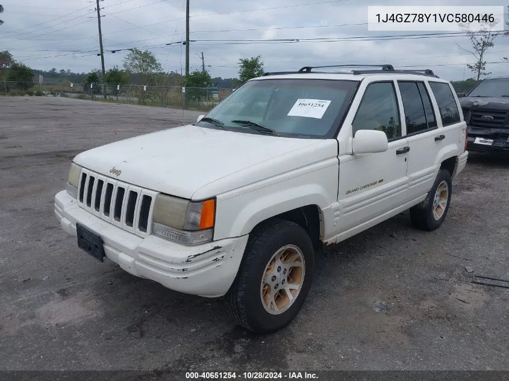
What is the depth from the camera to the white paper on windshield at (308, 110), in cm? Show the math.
Edge pixels: (287, 115), (330, 100)
Physical size across the line of sight: about 39.3 cm
Size in the image = sqrt((330 - 287)^2 + (115 - 100)^2) = 46 px
Focal length: about 440 px
Distance from the camera = focal length * physical size / size in the image = 440 * 39.3 / 46 = 375.9 cm
